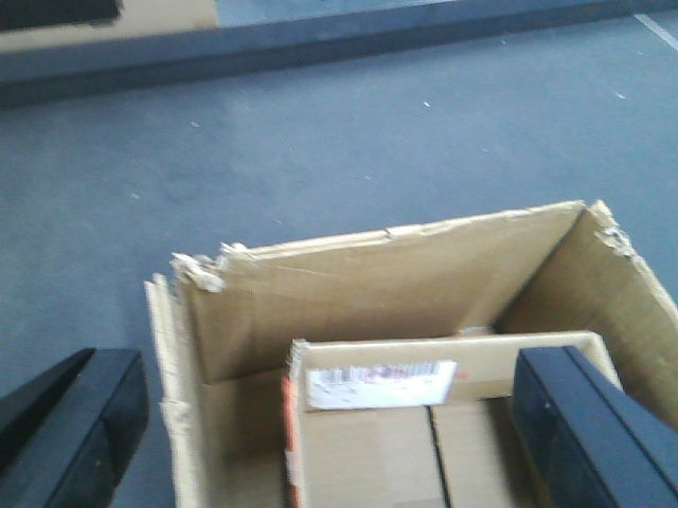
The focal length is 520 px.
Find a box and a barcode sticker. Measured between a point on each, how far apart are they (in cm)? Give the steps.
Box: at (554, 267), depth ~ 40.0 cm
Barcode sticker: at (406, 385), depth ~ 37.0 cm
Offset in the image plane ~ 14.3 cm
Depth offset = 40.0 - 37.0 = 3.0 cm
Total distance = sqrt(offset in the image plane**2 + depth offset**2) = sqrt(14.3**2 + 3.0**2) = 14.6 cm
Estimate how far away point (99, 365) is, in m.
0.097
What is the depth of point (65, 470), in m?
0.075
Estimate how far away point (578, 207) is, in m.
0.372
